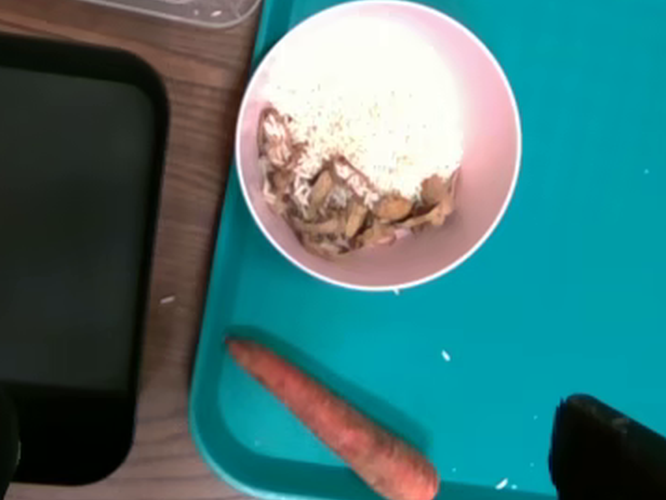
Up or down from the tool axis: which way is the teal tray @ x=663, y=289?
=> down
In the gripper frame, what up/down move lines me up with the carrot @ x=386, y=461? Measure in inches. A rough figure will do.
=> down by 6 inches
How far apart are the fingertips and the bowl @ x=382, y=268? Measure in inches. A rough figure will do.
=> roughly 7 inches
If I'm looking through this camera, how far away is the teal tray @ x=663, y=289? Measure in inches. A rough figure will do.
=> roughly 13 inches
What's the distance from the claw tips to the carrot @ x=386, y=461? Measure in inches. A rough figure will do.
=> roughly 8 inches
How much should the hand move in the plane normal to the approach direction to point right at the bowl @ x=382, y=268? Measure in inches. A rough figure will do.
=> right by 2 inches / down by 3 inches
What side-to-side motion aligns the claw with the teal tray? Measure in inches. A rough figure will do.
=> right by 8 inches
